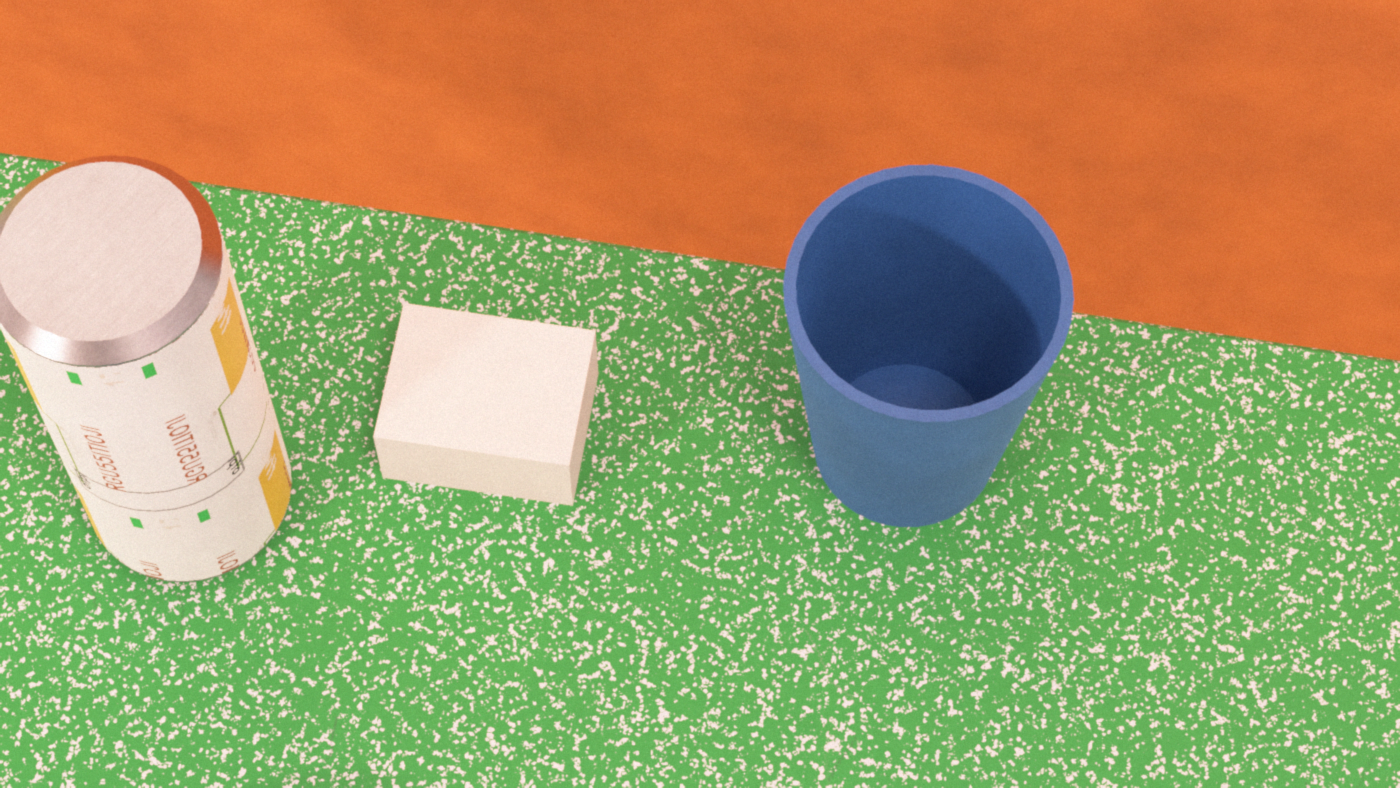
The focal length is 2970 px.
Operator: How far off is the block near <487, 404> from the cup near <922, 335>?
Robot: As the crow flies, the cup near <922, 335> to the block near <487, 404> is 12 cm.
Operator: How far off is the can near <143, 365> from the point at <68, 151>?
Robot: As the crow flies, the point at <68, 151> to the can near <143, 365> is 63 cm.
Operator: How far off is the point at <982, 344> from the point at <7, 182>?
Robot: As the crow flies, the point at <7, 182> to the point at <982, 344> is 27 cm.
Operator: How far off is the point at <809, 337> from the point at <622, 136>?
Robot: As the crow flies, the point at <622, 136> to the point at <809, 337> is 45 cm.
Operator: How far off is the point at <56, 472> from the point at <681, 601>?
Robot: As the crow flies, the point at <681, 601> to the point at <56, 472> is 17 cm.
Operator: Compute the depth of the point at <68, 151> in camera coordinates.
Robot: From where the picture was taken, the point at <68, 151> is about 126 cm away.
Operator: Which is the more distant of the point at <56, 472> and the can near <143, 365>?
Robot: Depth comparison of the point at <56, 472> and the can near <143, 365>: the farther is the point at <56, 472>.
Operator: The block near <487, 404> — depth?
Robot: The block near <487, 404> lies at roughly 76 cm from the camera.
